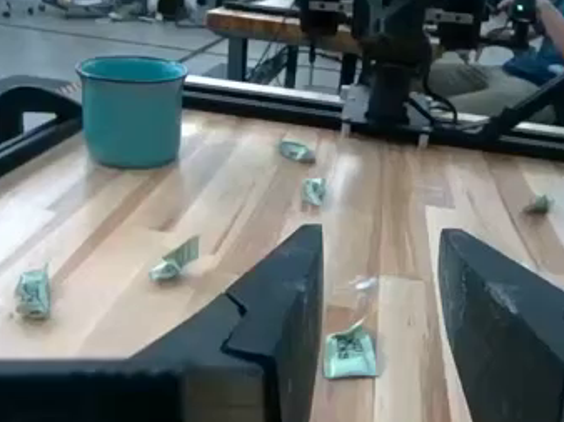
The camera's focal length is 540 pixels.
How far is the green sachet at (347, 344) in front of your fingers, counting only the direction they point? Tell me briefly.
About 19.4 cm along the axis.
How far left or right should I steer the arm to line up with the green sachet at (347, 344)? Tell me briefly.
Maybe 0.5 cm to the left.
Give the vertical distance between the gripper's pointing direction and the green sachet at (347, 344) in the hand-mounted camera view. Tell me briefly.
17.6 cm down in the tool frame.
